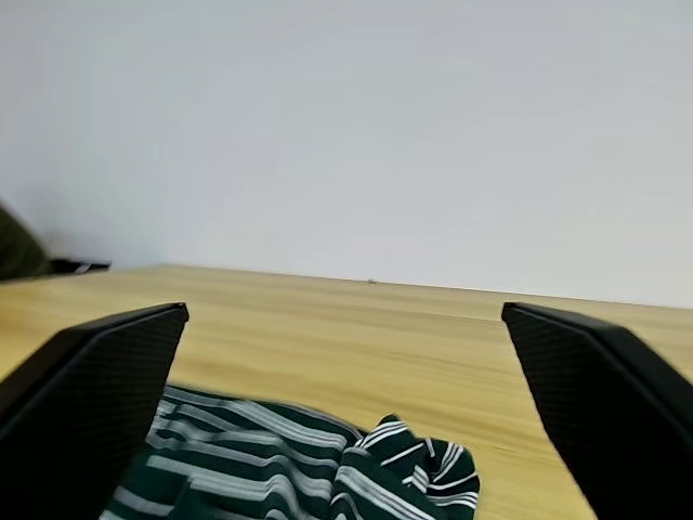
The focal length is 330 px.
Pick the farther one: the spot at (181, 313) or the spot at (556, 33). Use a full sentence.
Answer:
Seen from the camera, of the spot at (181, 313) and the spot at (556, 33) the further one is the spot at (556, 33).
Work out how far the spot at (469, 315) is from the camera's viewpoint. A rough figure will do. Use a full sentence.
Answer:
The distance from the camera to the spot at (469, 315) is 567 mm.
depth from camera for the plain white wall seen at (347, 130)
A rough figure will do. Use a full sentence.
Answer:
Along the camera's viewing axis, the plain white wall seen at (347, 130) is 737 mm out.
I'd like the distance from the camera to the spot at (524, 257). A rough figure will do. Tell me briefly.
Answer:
The spot at (524, 257) sits 676 mm from the camera.
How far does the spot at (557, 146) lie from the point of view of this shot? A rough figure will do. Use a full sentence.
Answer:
The range from the camera to the spot at (557, 146) is 615 mm.
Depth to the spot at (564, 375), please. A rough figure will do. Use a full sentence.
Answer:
The spot at (564, 375) has a depth from the camera of 69 mm.
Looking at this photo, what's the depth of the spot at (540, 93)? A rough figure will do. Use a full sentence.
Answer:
As far as I can tell, the spot at (540, 93) is 603 mm from the camera.
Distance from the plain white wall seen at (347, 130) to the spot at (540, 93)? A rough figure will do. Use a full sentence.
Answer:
From the spot at (540, 93) to the plain white wall seen at (347, 130) it is 380 mm.
